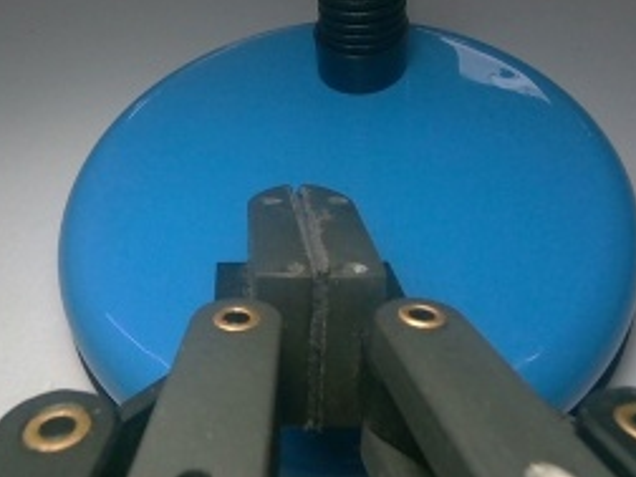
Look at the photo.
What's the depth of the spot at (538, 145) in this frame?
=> 13.6 centimetres
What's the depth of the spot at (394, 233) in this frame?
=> 12.1 centimetres
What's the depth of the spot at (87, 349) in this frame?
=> 11.5 centimetres
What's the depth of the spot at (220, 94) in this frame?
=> 15.2 centimetres
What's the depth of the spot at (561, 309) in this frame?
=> 11.2 centimetres
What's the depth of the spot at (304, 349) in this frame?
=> 8.0 centimetres
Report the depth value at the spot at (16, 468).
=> 4.8 centimetres
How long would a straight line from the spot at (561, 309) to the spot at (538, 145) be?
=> 4.3 centimetres
